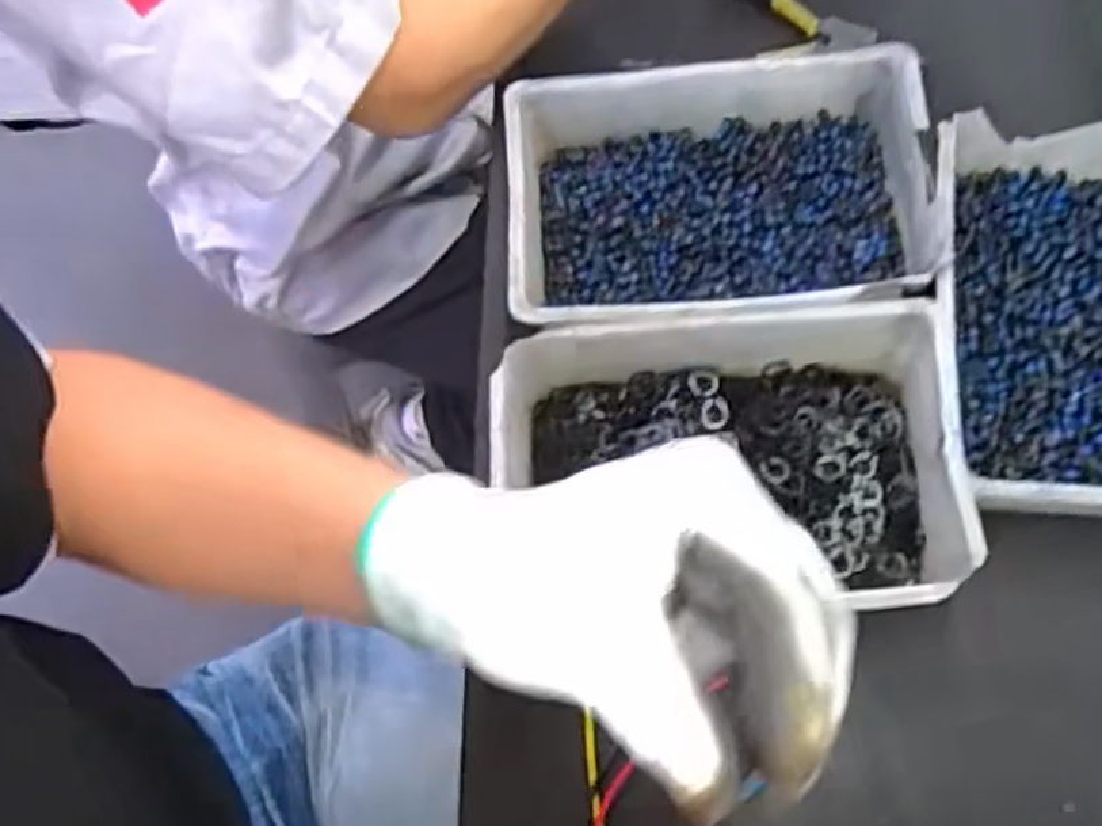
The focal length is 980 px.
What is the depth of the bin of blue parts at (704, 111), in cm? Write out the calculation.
Edges: (506, 210), (935, 174)
True size: about 21.4 cm
Apparent size = sqrt((935 - 506)^2 + (210 - 174)^2) = 431 px
Distance = focal length * true size / apparent size = 980 * 21.4 / 431 = 48.7 cm
